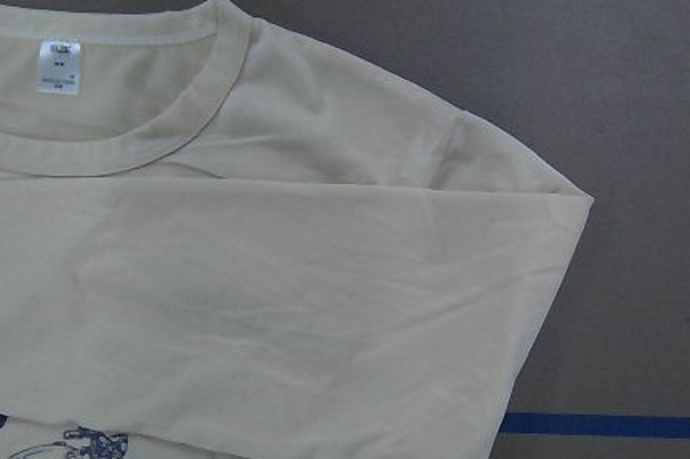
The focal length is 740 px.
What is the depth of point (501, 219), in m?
0.349
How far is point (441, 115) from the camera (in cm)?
35.3
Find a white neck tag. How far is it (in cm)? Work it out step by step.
Position in the image: (58, 55)
Opposite edges: (60, 40), (60, 93)
Apparent size = 93 - 40 = 53 px
Real size ≈ 2.7 cm
Depth = focal length * real size / apparent size = 740 * 2.7 / 53 = 37.7 cm
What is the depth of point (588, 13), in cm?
35.9
